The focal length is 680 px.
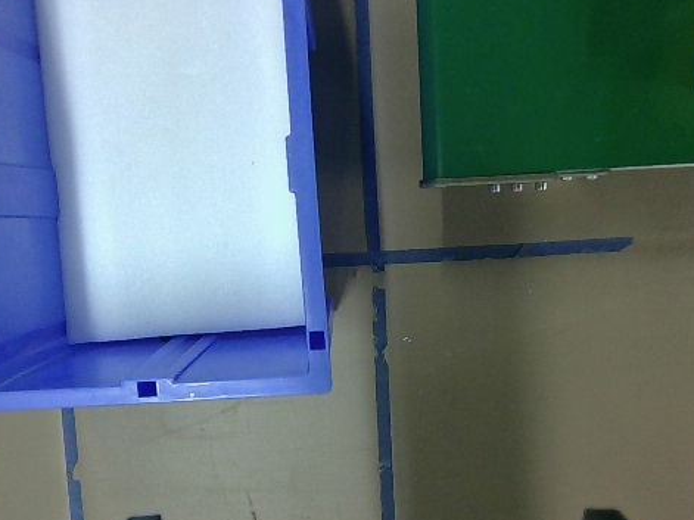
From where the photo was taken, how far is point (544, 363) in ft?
1.657

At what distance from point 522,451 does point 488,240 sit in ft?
0.524

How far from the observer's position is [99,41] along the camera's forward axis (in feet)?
1.506

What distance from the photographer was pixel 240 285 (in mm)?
469

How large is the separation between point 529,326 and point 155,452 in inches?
11.73

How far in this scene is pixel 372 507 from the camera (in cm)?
51.5

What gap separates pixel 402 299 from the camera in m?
0.503

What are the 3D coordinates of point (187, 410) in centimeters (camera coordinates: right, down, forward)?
(-12.1, 11.4, 51.1)

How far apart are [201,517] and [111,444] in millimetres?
90

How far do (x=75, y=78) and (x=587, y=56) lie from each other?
33.1 centimetres

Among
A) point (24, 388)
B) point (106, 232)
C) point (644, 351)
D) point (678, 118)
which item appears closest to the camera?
point (24, 388)

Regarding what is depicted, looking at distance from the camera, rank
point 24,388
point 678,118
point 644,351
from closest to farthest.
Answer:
point 24,388 < point 678,118 < point 644,351

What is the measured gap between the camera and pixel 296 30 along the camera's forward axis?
1.166ft

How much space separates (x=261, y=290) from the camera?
46.9cm

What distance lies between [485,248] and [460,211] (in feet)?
0.106

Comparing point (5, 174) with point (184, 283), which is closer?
point (5, 174)

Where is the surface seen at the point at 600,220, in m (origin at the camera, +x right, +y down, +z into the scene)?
(0.181, -0.028, 0.497)

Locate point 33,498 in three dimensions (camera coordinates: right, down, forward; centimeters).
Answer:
(-24.6, 18.7, 51.7)

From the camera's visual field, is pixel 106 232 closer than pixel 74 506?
Yes

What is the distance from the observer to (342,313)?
1.653 feet

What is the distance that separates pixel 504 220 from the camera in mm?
497

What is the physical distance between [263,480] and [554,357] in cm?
23.8

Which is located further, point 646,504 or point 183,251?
point 646,504
